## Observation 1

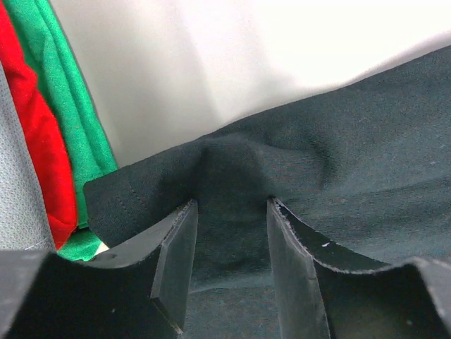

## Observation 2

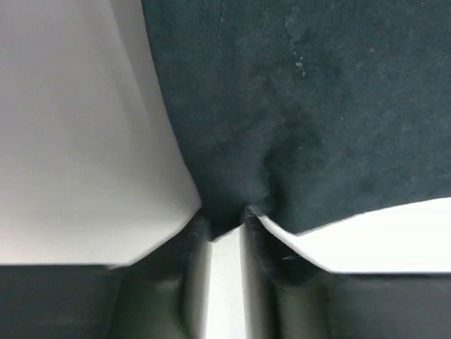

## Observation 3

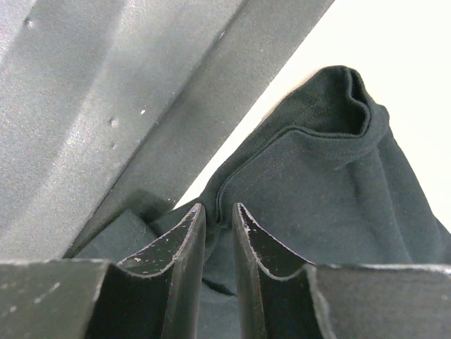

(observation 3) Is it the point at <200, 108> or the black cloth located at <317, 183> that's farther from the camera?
the black cloth located at <317, 183>

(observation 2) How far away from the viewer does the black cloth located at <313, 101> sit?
12.8 centimeters

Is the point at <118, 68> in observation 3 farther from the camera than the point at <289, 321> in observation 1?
yes

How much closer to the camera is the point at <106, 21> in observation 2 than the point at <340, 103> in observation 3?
5.2 centimeters

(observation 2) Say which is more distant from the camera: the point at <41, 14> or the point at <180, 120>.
the point at <180, 120>

